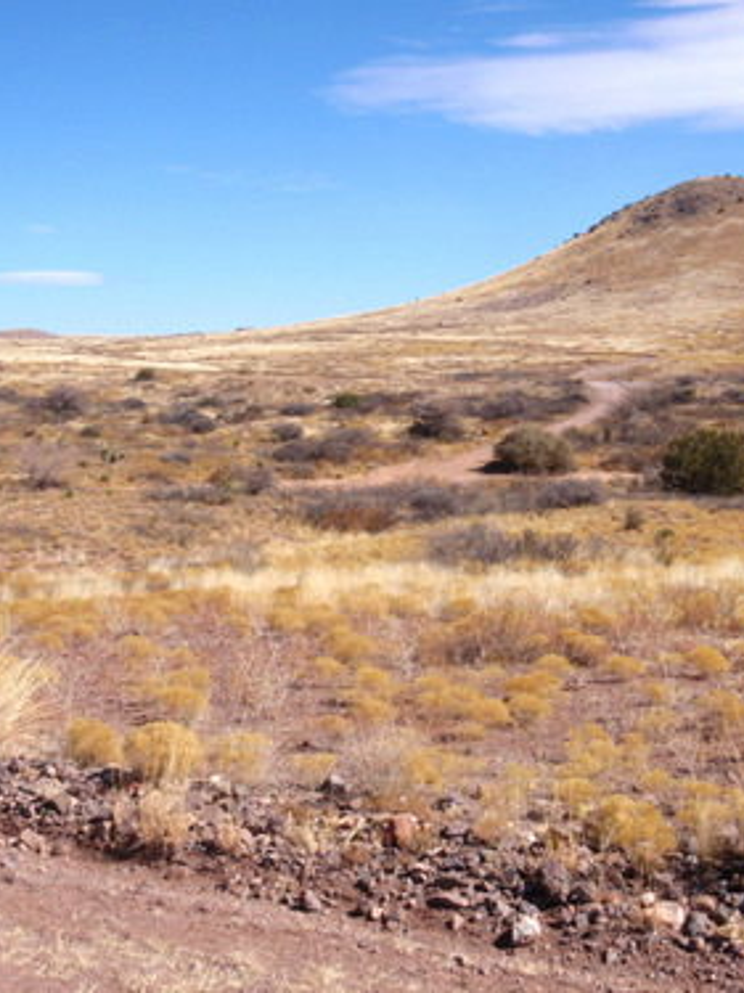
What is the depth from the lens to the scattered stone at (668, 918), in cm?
468.0
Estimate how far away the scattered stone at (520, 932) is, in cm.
456.6
